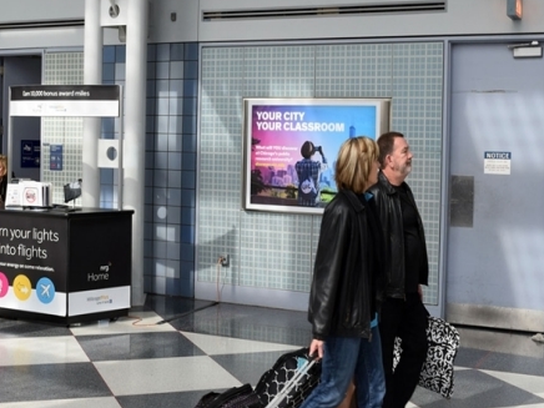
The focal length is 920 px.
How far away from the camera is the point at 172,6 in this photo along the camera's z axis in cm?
955

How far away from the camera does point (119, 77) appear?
9824 mm

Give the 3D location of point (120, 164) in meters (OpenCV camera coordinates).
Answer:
(-1.40, -0.37, 8.51)

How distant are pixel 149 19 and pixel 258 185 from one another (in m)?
2.13

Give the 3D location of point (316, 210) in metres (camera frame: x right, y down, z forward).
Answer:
(0.43, 0.06, 8.93)

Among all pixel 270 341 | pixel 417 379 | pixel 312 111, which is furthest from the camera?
pixel 312 111

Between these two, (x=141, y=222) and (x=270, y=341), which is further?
(x=141, y=222)

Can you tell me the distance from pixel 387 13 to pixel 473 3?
2.63ft

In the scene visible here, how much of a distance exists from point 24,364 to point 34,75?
5.72 m

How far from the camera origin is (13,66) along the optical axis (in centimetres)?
1100

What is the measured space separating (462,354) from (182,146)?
3.77 metres

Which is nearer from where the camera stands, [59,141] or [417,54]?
[417,54]

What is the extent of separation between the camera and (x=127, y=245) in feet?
27.1

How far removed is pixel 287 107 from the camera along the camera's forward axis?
902cm

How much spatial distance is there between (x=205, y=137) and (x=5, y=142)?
3061 mm

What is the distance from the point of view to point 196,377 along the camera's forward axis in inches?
246

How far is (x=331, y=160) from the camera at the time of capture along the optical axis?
349 inches

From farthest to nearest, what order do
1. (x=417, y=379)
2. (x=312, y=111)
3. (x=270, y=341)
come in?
(x=312, y=111), (x=270, y=341), (x=417, y=379)

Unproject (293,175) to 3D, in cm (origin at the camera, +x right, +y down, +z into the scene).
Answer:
(21, -28, 903)

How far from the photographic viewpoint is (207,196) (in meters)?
9.48

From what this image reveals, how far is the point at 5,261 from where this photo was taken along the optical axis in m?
8.09

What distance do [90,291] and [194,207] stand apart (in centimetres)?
191
